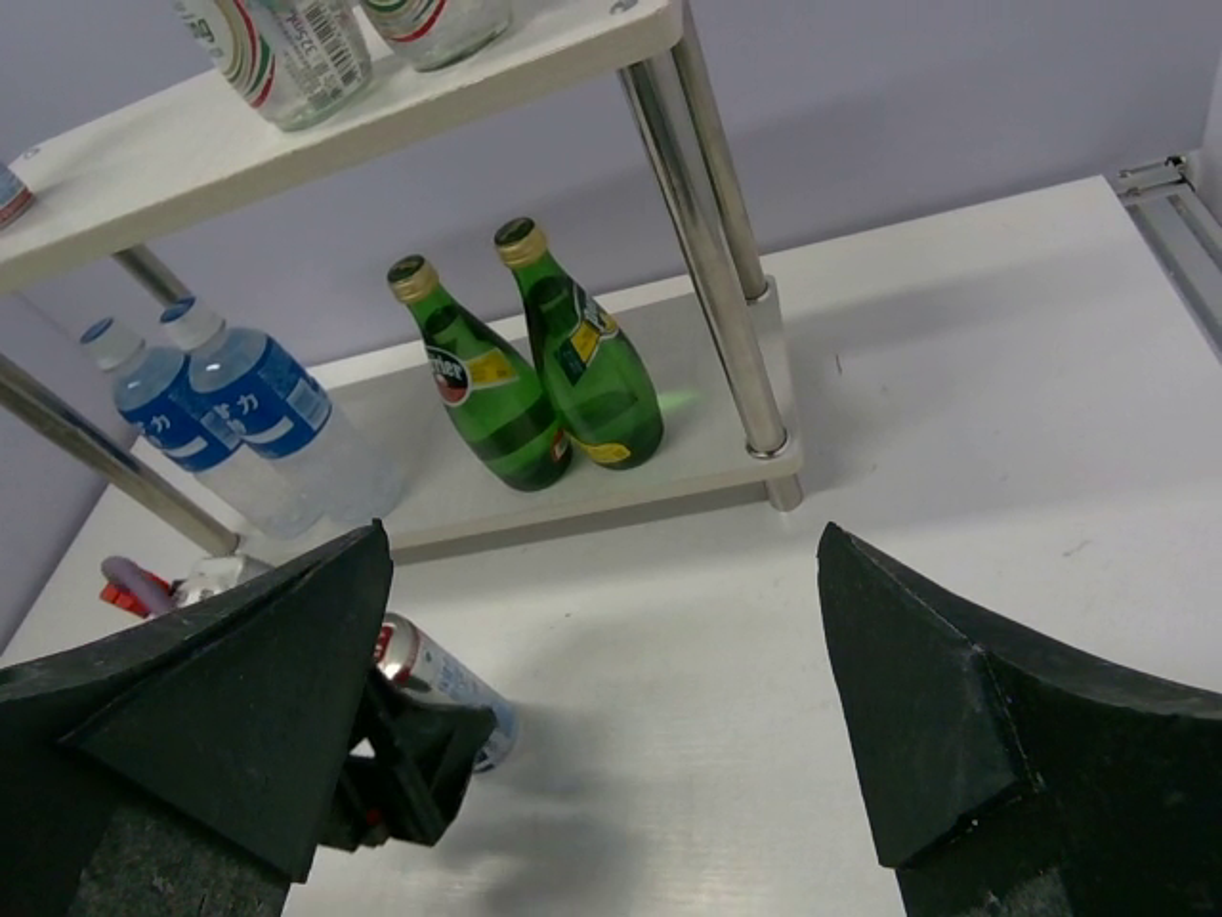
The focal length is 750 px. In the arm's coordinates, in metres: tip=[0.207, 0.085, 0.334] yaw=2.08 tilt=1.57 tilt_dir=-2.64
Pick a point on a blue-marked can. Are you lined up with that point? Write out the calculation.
Blue-marked can: pixel (409, 658)
Where the gripper would land, going straight down: (844, 878)
Error right in the image ≈ -0.199 m
Error up in the image ≈ 0.097 m
Image right, in the arm's axes = (cos(yaw), sin(yaw)) = (cos(2.08), sin(2.08)) = (-0.487, 0.873)
Image up, in the arm's axes = (-sin(yaw), cos(yaw)) = (-0.873, -0.487)
Move = error right × image right + error up × image up = -0.199 × (-0.487, 0.873) + 0.097 × (-0.873, -0.487) = (0.012, -0.221) m
New position = tip + move = (0.207, 0.085) + (0.012, -0.221) = (0.219, -0.136) m
Distance to move = √(0.012² + (-0.221)²) = 0.221 m
Lined up (within 0.02 m)? 0.221 ≥ 0.02, so no
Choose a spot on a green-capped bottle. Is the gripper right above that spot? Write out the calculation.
Green-capped bottle: pixel (596, 377)
Where the gripper would land, going straight down: (844, 878)
Error right in the image ≈ -0.084 m
Error up in the image ≈ 0.254 m
Image right, in the arm's axes = (cos(yaw), sin(yaw)) = (cos(2.08), sin(2.08)) = (-0.487, 0.873)
Image up, in the arm's axes = (-sin(yaw), cos(yaw)) = (-0.873, -0.487)
Move = error right × image right + error up × image up = -0.084 × (-0.487, 0.873) + 0.254 × (-0.873, -0.487) = (-0.181, -0.197) m
New position = tip + move = (0.207, 0.085) + (-0.181, -0.197) = (0.026, -0.112) m
Distance to move = √((-0.181)² + (-0.197)²) = 0.268 m
Lined up (within 0.02 m)? 0.268 ≥ 0.02, so no
